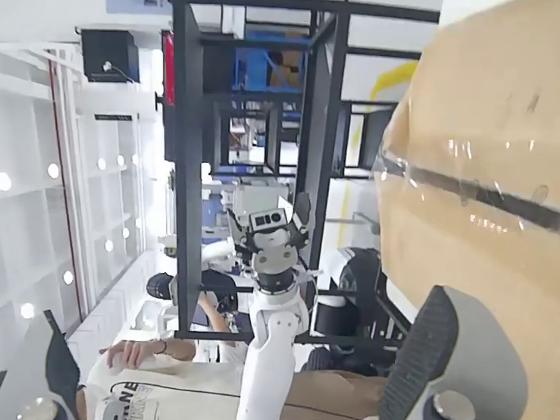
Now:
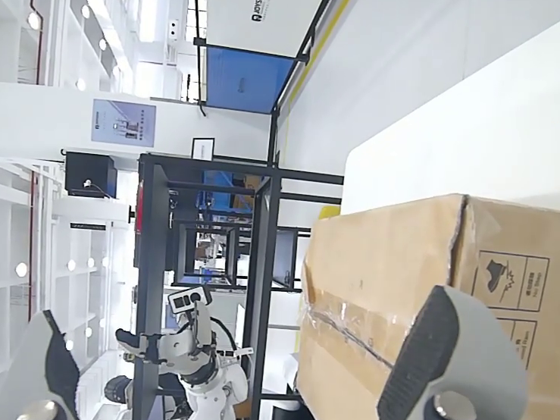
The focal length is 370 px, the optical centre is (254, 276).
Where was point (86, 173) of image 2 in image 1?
[104, 54]
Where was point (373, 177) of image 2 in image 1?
[488, 2]
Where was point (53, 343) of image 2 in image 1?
on the gripper
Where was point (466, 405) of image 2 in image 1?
on the gripper
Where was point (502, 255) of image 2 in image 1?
out of view
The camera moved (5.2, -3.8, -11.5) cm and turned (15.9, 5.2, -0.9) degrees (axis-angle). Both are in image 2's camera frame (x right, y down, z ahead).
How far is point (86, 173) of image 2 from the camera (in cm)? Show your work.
Match in image 1: (104, 54)
Lens distortion: too large to triangulate
Estimated depth ≈ 359.5 cm
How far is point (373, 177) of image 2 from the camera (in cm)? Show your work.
Match in image 1: (488, 2)
Lens distortion: too large to triangulate
Estimated depth ≈ 69.8 cm
